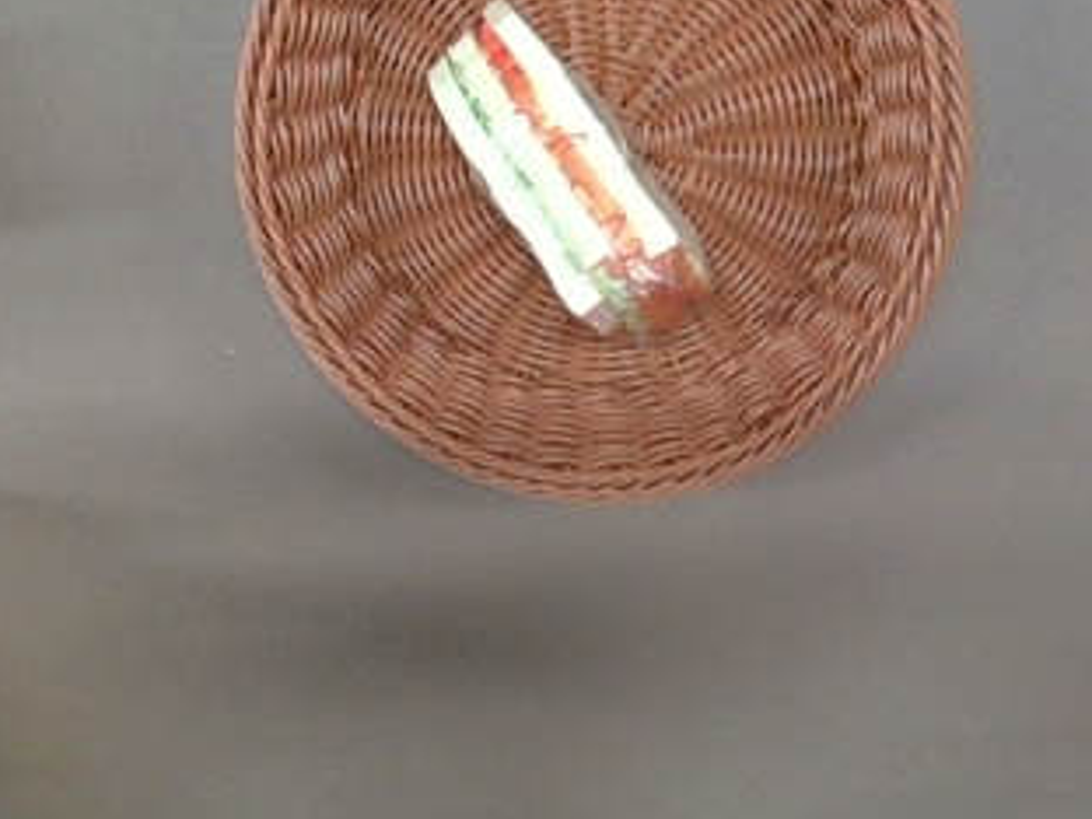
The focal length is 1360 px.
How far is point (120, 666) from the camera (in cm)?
65.9
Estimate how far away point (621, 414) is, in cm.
60.0
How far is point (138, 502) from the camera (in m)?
0.639
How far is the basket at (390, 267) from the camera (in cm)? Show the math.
Actual size ≈ 29.2 cm
Edge pixels: (236, 126), (971, 126)
Size in pixels = 971 − 236 = 735 px
Depth = focal length × actual size / size in pixels = 1360 × 29.2 / 735 = 54.0 cm
